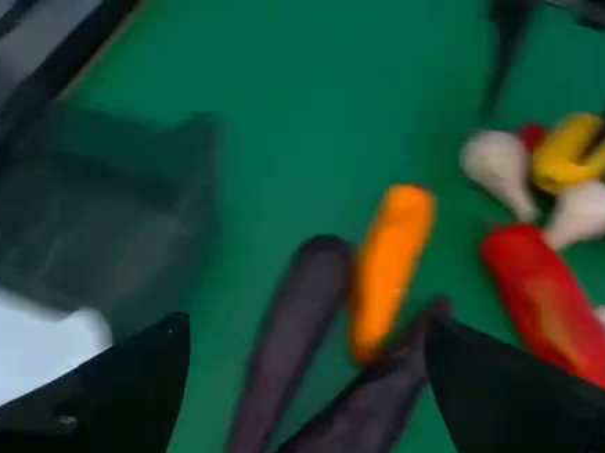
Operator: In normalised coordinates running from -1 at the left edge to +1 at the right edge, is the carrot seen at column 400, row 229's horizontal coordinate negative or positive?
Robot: Positive
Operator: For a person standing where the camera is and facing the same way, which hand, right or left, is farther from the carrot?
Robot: Left
